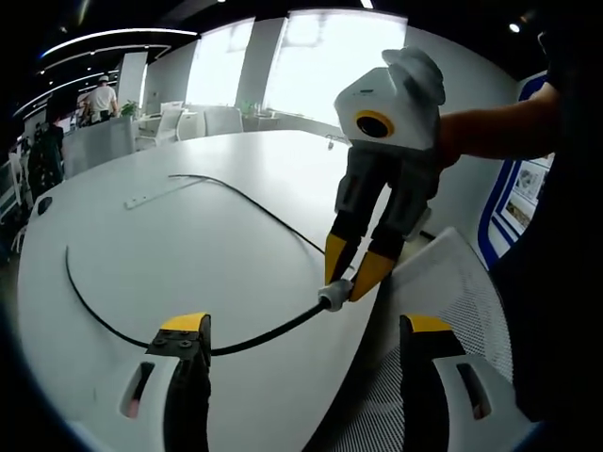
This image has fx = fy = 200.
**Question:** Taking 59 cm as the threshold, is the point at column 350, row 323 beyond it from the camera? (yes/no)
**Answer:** no

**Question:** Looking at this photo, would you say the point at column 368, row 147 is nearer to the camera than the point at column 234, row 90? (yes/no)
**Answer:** yes

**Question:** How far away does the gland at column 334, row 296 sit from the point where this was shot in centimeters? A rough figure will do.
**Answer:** about 15 cm

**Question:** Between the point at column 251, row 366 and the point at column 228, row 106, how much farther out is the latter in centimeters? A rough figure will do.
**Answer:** about 265 cm

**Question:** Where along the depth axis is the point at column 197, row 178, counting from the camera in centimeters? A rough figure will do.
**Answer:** about 57 cm

